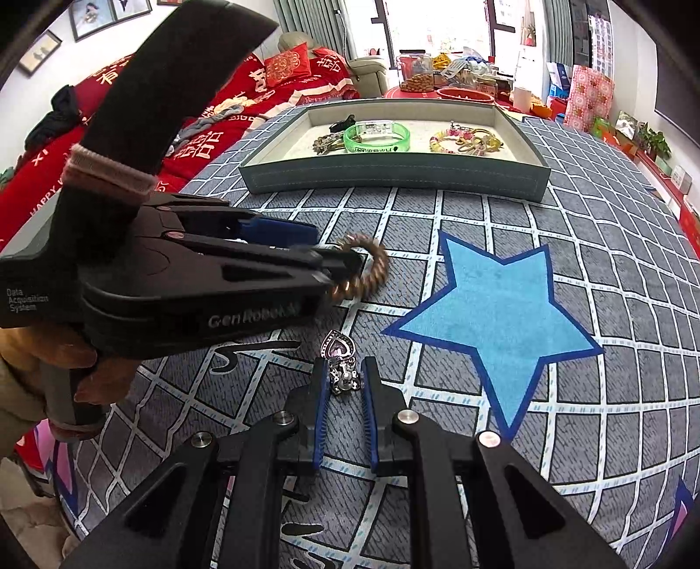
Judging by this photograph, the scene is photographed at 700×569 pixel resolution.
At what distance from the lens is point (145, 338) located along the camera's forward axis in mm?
55

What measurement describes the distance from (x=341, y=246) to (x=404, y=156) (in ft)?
0.319

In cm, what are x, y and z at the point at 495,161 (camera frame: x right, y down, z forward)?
(11.9, -10.7, 16.6)

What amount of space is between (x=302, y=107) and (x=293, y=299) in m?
0.571

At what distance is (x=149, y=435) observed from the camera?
0.123 metres

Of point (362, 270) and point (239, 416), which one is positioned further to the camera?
point (362, 270)

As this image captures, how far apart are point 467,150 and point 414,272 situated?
179 mm

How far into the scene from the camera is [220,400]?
0.436ft

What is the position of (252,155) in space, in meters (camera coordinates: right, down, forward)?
(-0.097, -0.154, 0.248)

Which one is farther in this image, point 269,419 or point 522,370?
point 522,370

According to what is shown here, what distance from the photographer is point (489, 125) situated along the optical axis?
286mm

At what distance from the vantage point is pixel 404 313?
145 mm

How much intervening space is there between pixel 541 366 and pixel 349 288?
0.377ft

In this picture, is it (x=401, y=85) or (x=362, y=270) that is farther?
(x=401, y=85)

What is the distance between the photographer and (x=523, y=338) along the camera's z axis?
121 mm

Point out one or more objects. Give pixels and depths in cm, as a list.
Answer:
- grey-green tray [393, 179]: 20.9 cm
- silver heart-shaped pendant [338, 350]: 13.5 cm

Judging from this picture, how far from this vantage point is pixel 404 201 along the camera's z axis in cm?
20.3

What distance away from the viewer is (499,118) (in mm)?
254
